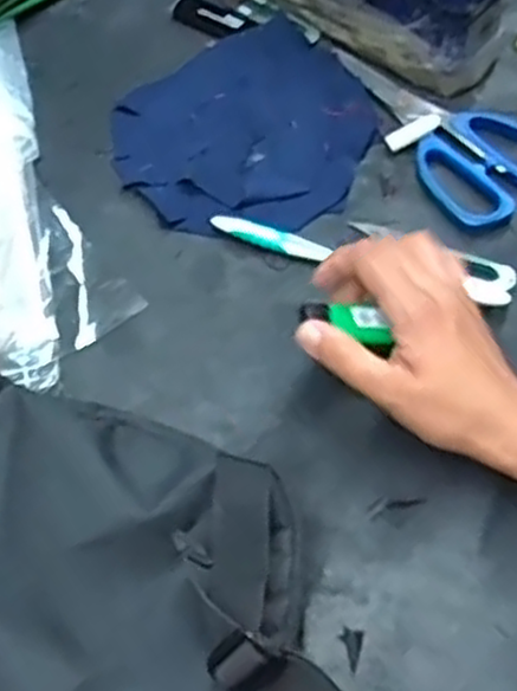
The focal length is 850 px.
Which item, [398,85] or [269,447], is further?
[398,85]

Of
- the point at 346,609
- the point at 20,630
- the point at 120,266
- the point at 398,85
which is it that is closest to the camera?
the point at 20,630

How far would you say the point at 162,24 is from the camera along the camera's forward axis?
0.626m

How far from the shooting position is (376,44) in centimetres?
58.3

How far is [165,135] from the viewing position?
0.567m

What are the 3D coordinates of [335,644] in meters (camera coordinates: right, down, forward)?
(0.037, 0.147, 0.430)

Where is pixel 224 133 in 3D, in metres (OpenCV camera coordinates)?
(-0.023, -0.143, 0.565)

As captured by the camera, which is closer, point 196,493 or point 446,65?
point 196,493

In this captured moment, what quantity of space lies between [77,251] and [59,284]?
25mm

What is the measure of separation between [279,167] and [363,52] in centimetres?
11.5

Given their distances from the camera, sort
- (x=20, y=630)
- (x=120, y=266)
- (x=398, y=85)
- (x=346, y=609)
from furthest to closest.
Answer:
(x=398, y=85), (x=120, y=266), (x=346, y=609), (x=20, y=630)

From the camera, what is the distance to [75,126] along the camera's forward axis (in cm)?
58.5

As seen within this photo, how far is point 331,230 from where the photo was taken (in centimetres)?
53.9

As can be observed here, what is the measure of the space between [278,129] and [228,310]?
0.465 ft

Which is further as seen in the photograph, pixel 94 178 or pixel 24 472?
pixel 94 178

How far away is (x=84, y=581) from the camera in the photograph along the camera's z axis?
391mm

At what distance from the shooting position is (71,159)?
1.868 ft

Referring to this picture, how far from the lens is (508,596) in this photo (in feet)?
1.415

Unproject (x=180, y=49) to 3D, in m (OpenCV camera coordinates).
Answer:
(-0.058, -0.219, 0.617)

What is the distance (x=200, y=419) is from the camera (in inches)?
19.18

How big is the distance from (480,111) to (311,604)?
1.088 feet

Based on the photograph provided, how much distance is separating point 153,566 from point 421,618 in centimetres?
13.7
